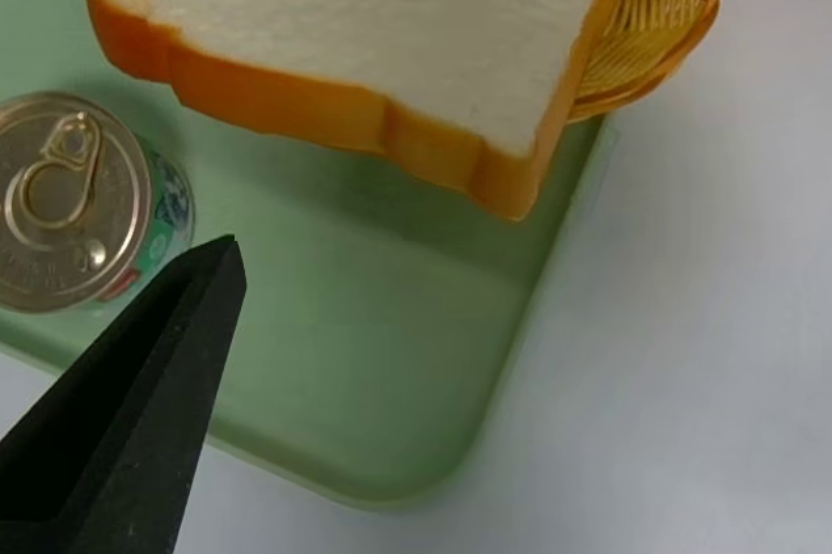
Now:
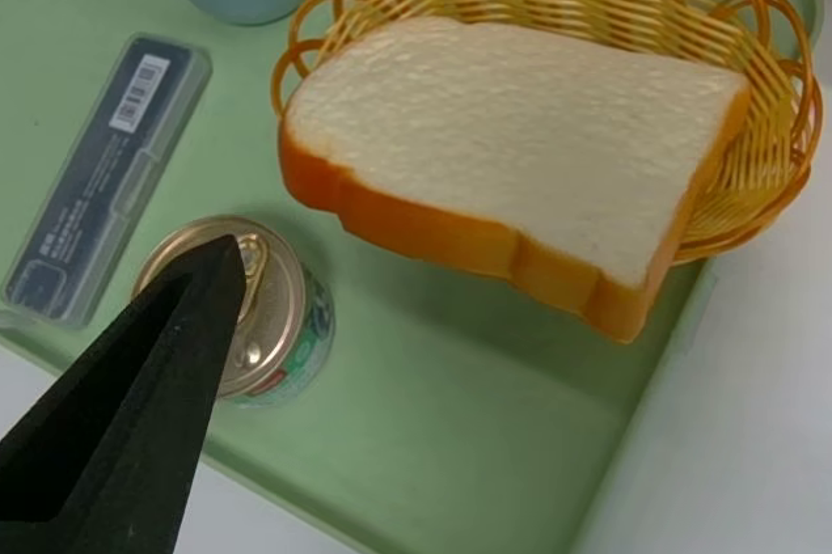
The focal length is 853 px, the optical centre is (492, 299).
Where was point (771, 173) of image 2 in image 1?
[674, 10]
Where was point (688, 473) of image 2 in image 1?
[596, 348]
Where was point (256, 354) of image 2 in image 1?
[100, 254]
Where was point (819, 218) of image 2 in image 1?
[728, 58]
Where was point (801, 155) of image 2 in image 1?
out of view
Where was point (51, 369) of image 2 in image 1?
out of view
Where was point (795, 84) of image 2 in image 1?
out of view
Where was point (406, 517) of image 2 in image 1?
[296, 418]
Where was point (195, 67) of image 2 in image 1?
out of view
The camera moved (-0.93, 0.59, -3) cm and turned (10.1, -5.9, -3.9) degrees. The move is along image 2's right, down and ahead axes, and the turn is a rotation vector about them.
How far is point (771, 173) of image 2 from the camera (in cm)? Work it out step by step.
Same point in image 1: (674, 10)
Lens distortion: small
Without the rotation = (674, 10) rotated by (-10.1, 5.9, 3.9) degrees = (773, 180)
Shift in y = 180 − 173 = 7 px, too small to triangulate
Estimated depth ≈ 26.9 cm
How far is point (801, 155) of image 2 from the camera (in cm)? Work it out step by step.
Same point in image 1: out of view, so can't triangulate
Estimated depth ≈ 26.1 cm
